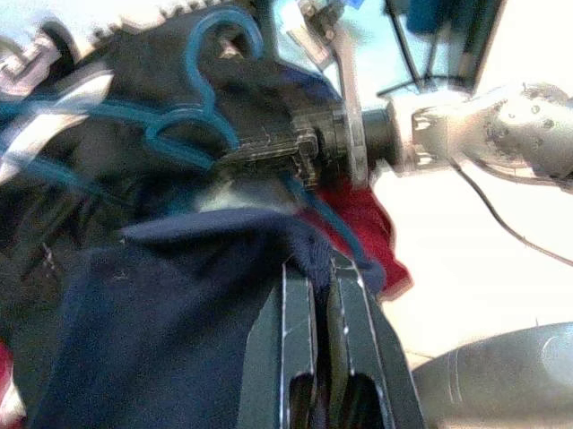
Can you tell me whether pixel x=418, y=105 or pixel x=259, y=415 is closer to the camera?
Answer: Pixel x=259, y=415.
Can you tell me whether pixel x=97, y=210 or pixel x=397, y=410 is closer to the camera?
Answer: Pixel x=397, y=410.
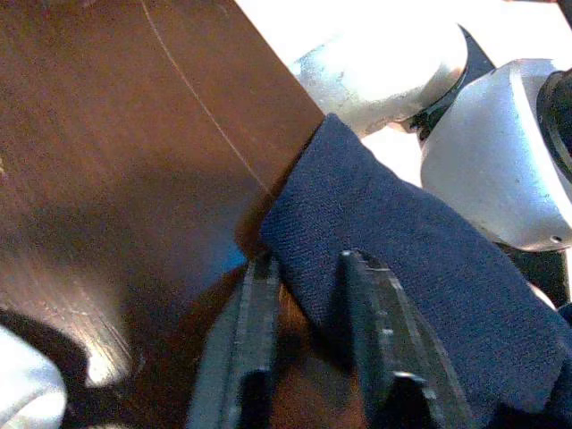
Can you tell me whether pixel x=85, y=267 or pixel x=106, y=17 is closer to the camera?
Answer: Pixel x=85, y=267.
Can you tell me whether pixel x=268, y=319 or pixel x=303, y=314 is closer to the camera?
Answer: Pixel x=268, y=319.
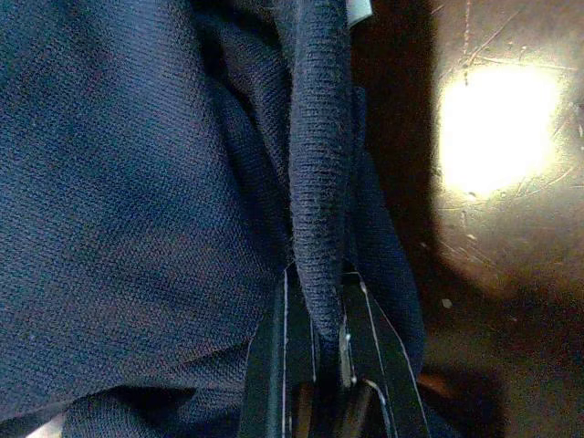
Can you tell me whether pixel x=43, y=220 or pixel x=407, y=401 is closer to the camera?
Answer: Pixel x=407, y=401.
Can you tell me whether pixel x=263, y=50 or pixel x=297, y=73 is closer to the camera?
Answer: Pixel x=297, y=73.
